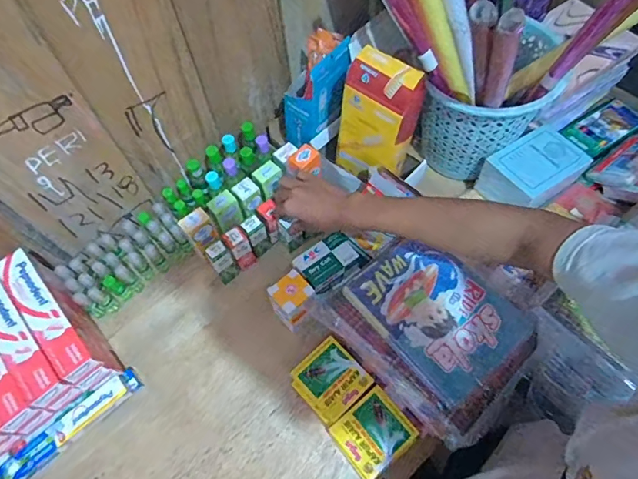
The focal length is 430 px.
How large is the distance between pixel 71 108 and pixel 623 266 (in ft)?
2.237

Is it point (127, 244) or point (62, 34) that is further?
point (127, 244)

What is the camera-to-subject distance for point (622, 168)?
77.1cm

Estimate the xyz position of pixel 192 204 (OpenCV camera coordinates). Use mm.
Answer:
(-233, -65, 800)

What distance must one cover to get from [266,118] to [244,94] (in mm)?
88

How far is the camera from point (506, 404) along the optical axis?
546 mm

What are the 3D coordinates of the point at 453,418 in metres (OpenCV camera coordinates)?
(0.171, 0.227, 0.550)

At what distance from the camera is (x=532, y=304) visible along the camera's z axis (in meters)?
0.592

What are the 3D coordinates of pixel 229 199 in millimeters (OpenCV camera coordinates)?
(-147, -65, 714)

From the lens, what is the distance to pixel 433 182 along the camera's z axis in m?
0.889

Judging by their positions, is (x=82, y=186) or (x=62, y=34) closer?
(x=62, y=34)

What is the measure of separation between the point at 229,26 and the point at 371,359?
0.572 metres

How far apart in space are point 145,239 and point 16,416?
31.4cm

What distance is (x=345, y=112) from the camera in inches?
27.30

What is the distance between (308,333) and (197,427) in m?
0.219

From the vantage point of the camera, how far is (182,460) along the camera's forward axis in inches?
25.15

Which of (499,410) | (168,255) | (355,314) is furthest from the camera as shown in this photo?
(168,255)

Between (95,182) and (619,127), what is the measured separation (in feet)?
3.203

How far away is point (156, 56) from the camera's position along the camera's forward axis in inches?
26.08

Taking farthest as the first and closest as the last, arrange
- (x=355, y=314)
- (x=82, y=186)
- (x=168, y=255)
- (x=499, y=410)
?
1. (x=168, y=255)
2. (x=82, y=186)
3. (x=355, y=314)
4. (x=499, y=410)

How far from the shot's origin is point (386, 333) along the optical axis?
0.593m

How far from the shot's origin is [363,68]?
0.624 meters

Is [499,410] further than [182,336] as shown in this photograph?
No
